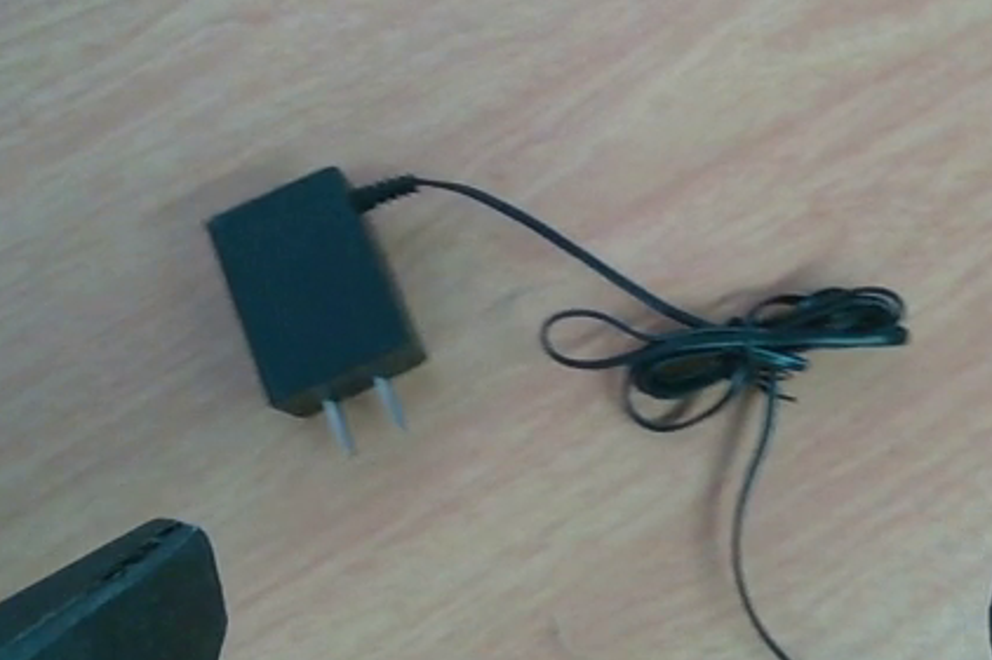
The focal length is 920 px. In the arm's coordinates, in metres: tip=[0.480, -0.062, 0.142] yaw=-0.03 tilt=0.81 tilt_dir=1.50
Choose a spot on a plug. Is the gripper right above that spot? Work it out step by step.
Plug: pixel (318, 304)
Where the gripper would land: (589, 588)
Error right in the image ~ -0.063 m
Error up in the image ~ 0.060 m
Image right, in the arm's axes = (cos(yaw), sin(yaw)) = (cos(-0.03), sin(-0.03)) = (1.000, -0.030)
Image up, in the arm's axes = (-sin(yaw), cos(yaw)) = (0.030, 1.000)
Move = error right * image right + error up * image up = -0.063 * (1.000, -0.030) + 0.060 * (0.030, 1.000) = (-0.061, 0.062) m
Target = tip + move = (0.480, -0.062) + (-0.061, 0.062) = (0.419, 0.000) m
Length of the move = sqrt((-0.061)**2 + 0.062**2) = 0.087 m
Lined up (within 0.02 m)? 0.087 >= 0.02, so no
